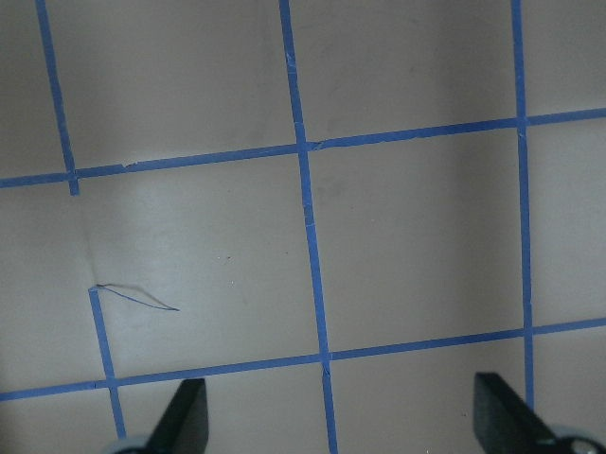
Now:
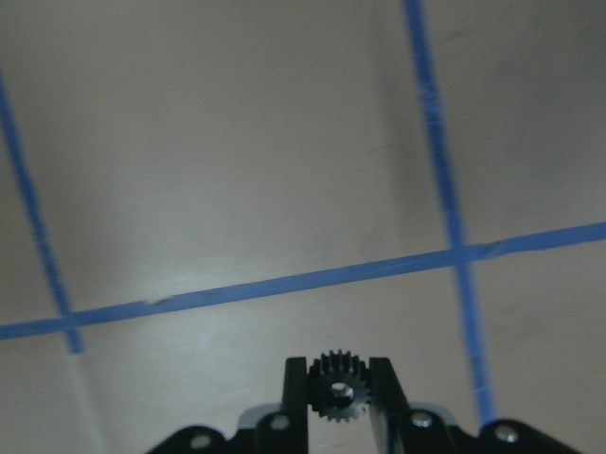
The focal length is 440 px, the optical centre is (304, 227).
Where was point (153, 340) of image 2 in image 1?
[124, 189]
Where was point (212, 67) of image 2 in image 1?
[170, 31]
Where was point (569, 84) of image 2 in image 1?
[359, 58]
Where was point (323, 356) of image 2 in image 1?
on the gripper
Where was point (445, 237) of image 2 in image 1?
[294, 136]
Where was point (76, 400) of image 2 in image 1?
[71, 226]
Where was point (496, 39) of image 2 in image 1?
[322, 31]
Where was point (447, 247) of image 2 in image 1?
[295, 142]
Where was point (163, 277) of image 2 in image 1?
[133, 150]
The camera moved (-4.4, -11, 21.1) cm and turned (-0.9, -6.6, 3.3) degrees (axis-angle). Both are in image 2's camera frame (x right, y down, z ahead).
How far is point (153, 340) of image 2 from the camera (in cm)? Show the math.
In image 1: (124, 189)
Lens distortion: small
With the camera's turn undone = (124, 189) rotated by (0.9, 6.6, -3.3) degrees = (179, 192)
Disparity in y = 192 − 340 = -148 px
Pixels from centre = 192 − 227 = -35 px
Depth = (focal length × move down − pixels from centre × move ahead) / disparity = (440 × (-11) − (-35) × 21.1) / (-148) = (-4840 − (-738.5)) / (-148) = -4101.5 / (-148) = 27.7 cm
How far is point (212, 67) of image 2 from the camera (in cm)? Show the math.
In image 1: (170, 31)
Lens distortion: small
With the camera's turn undone = (170, 31) rotated by (0.9, 6.6, -3.3) degrees = (212, 35)
Disparity in y = 35 − 67 = -32 px
Pixels from centre = 35 − 227 = -192 px
Depth = (focal length × move down − pixels from centre × move ahead) / disparity = (440 × (-11) − (-192) × 21.1) / (-32) = (-4840 − (-4051.2)) / (-32) = -788.8 / (-32) = 24.6 cm
